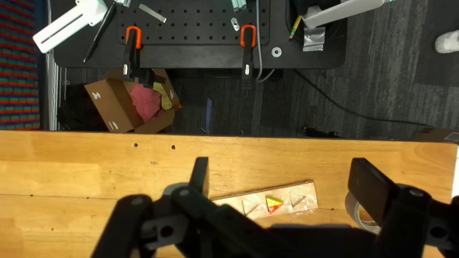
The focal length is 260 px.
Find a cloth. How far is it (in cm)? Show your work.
Pixel: (145, 97)
Edges: (139, 84), (155, 116)
Size in pixels = sqrt((155 - 139)**2 + (116 - 84)**2) = 36 px
Actual size ~ 18.5 cm
Distance from the camera = focal length * actual size / size in pixels = 260 * 18.5 / 36 = 133.6 cm
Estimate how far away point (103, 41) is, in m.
0.54
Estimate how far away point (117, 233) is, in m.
0.09
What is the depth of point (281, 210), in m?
0.53
